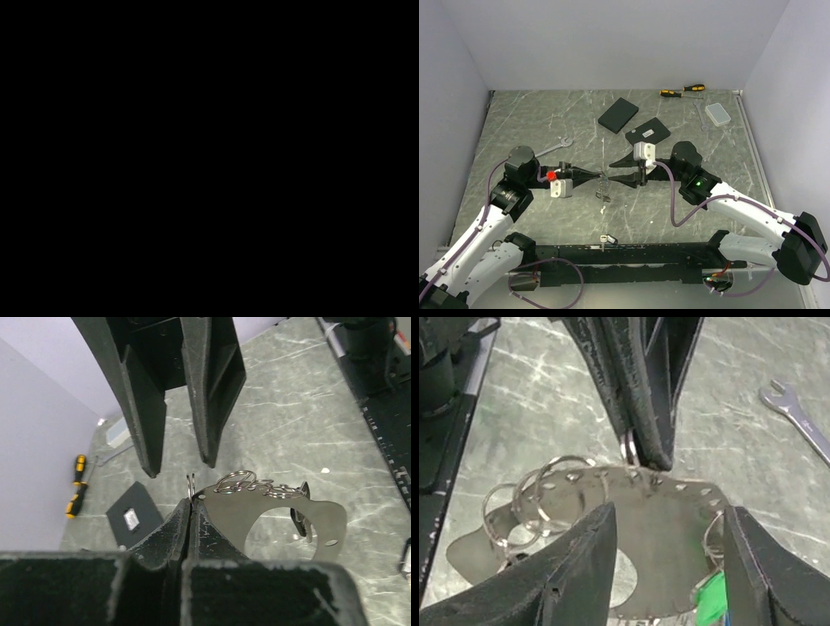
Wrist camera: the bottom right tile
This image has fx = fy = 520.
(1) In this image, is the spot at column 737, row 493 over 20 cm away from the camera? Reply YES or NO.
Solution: YES
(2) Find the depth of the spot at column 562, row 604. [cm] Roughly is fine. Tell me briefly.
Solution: The depth is 9 cm.
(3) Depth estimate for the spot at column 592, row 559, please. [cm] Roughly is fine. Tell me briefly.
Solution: Estimated at 12 cm.
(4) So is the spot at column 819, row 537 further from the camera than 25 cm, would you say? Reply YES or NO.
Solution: YES
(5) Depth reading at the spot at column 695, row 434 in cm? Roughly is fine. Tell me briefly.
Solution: Estimated at 53 cm.
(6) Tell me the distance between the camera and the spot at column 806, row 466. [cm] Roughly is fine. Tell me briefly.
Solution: I'd estimate 53 cm.
